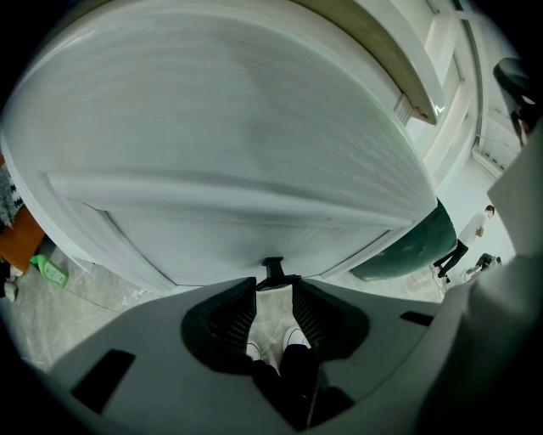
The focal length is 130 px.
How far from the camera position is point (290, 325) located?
0.436m

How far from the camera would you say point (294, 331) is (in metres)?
0.391

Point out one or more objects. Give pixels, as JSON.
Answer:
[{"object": "small dark handle", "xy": [273, 269]}]

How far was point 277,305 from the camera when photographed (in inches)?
18.99

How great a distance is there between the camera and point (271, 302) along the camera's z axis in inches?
19.05

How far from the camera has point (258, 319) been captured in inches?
16.71
